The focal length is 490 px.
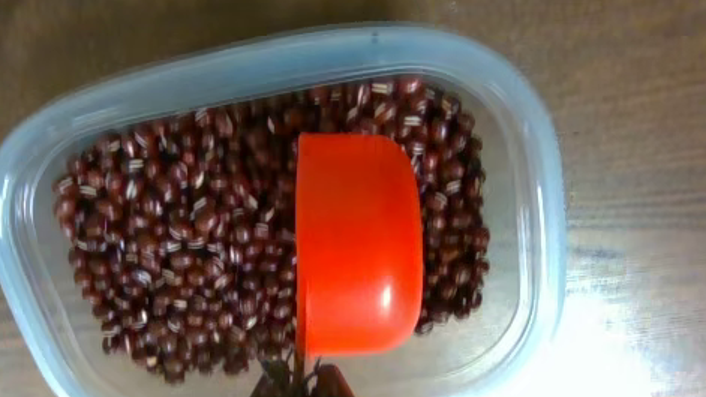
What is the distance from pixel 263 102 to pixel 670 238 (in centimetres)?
18.0

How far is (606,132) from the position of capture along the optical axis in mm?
202

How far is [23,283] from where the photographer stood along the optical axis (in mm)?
135

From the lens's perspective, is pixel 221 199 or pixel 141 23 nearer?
pixel 221 199

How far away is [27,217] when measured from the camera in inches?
5.31

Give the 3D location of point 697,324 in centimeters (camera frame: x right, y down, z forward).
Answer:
(15.3, 5.6, 22.9)

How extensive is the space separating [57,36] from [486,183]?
17.1cm

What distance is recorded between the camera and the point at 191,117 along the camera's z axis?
14.9 centimetres

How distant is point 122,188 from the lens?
14.8cm

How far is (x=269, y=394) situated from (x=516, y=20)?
0.166 meters

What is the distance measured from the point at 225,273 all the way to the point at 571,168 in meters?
0.144

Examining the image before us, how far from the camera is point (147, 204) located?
0.151 metres

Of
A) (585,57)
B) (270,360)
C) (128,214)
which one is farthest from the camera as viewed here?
(585,57)

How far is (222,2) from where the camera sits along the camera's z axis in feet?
0.597

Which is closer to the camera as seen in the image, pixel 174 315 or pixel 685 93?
pixel 174 315

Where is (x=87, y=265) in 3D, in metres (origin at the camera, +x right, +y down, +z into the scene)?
(-0.087, 0.022, 0.152)

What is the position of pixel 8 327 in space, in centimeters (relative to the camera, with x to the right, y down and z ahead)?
(-16.8, 6.3, 22.0)

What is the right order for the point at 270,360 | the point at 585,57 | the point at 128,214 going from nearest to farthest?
the point at 128,214, the point at 270,360, the point at 585,57

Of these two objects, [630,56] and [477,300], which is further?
[630,56]

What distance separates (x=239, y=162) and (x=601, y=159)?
0.145m

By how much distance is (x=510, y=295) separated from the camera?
0.508 feet

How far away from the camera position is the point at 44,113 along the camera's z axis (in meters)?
0.122
